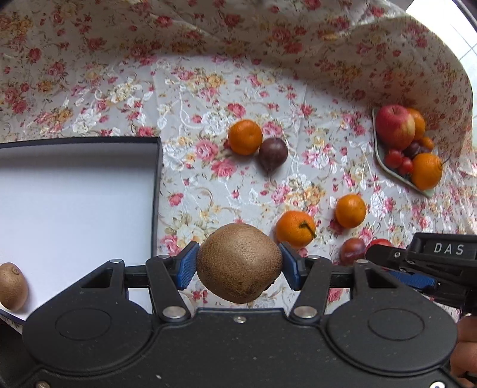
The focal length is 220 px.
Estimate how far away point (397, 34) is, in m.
0.220
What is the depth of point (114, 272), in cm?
7.9
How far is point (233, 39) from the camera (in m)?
0.289
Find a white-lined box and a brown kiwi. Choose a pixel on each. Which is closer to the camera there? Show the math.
White-lined box: pixel (74, 194), depth ≈ 20.0 cm
Brown kiwi: pixel (238, 263), depth ≈ 11.4 cm
Comparison: 11.4 < 20.0
Closer to the camera: brown kiwi
